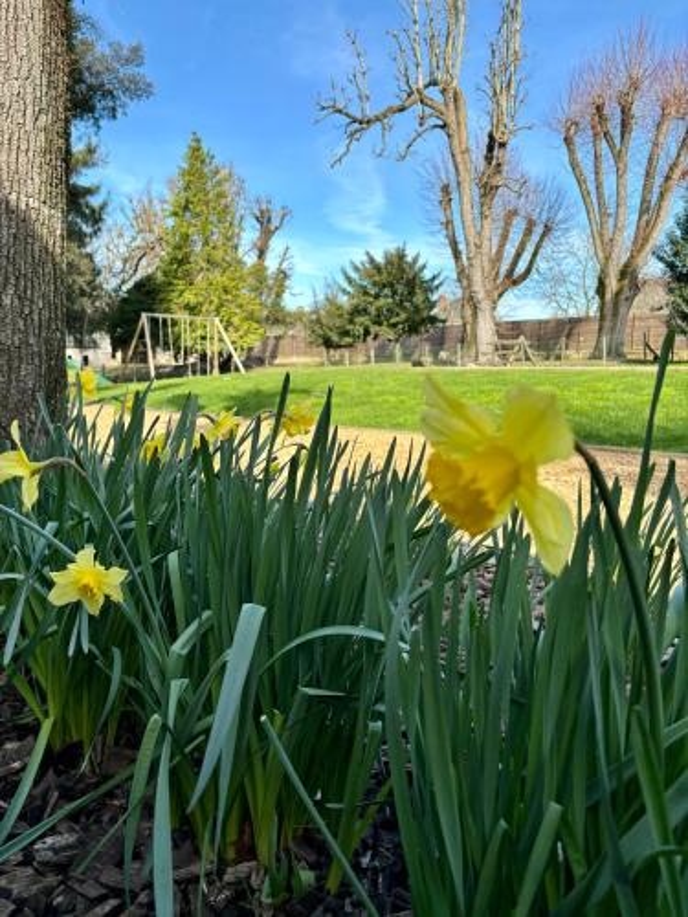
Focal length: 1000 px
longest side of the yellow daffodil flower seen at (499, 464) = 100 millimetres
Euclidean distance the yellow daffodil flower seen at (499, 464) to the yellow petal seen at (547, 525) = 35 millimetres
